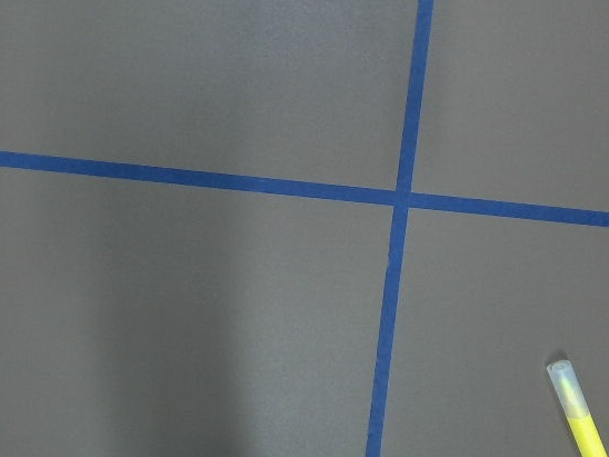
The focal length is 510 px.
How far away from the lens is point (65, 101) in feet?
1.086

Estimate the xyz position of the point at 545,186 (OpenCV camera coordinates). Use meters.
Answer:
(0.161, -0.028, 0.347)

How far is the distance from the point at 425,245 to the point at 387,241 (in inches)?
1.00

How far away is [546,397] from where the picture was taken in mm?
355

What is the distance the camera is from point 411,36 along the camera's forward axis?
33.8 centimetres

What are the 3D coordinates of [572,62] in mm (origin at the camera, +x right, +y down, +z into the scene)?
(178, -110, 343)

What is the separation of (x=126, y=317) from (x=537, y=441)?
0.293 metres

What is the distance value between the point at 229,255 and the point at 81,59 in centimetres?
16.0

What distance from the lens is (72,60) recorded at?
12.98 inches

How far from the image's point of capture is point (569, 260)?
1.151ft

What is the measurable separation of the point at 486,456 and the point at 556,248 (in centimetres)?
15.0

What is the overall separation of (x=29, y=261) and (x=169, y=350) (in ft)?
0.361

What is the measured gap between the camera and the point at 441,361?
0.351 metres

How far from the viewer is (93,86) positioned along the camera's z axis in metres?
0.331

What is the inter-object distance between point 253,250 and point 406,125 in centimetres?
13.1

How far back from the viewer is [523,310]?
0.352 meters

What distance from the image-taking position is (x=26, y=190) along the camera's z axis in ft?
1.093

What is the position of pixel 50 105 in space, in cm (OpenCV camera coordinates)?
(-16.6, -8.1, 33.1)
